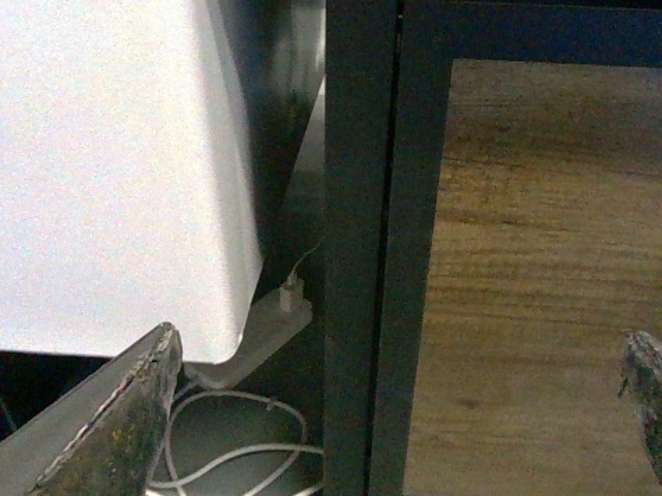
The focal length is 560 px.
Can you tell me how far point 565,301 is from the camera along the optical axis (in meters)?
0.380

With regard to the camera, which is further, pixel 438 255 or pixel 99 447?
pixel 438 255

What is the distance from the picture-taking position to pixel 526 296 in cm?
38.1

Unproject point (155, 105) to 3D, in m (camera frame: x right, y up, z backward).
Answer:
(-0.083, 0.068, -0.264)

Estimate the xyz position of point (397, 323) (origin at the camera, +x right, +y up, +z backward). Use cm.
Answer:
(4.8, -5.5, -40.3)

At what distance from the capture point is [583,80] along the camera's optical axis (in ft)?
0.977

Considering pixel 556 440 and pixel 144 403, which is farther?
pixel 556 440

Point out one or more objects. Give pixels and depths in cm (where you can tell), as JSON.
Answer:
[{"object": "wooden panel", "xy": [574, 265], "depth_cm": 36.3}, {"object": "coiled white cable", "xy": [240, 460]}, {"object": "power strip", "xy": [261, 329]}, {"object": "white covered counter", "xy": [60, 110]}]

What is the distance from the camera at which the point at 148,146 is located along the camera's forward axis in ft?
0.905

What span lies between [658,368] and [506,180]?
0.259 meters

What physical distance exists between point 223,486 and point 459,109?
0.543 meters

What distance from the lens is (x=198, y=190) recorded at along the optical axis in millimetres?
295

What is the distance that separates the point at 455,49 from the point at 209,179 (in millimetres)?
148

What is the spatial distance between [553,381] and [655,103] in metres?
0.221

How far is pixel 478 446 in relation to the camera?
48.2 cm

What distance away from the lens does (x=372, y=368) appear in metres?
0.441

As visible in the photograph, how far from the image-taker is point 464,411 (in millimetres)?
457

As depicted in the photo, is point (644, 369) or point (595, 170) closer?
point (644, 369)
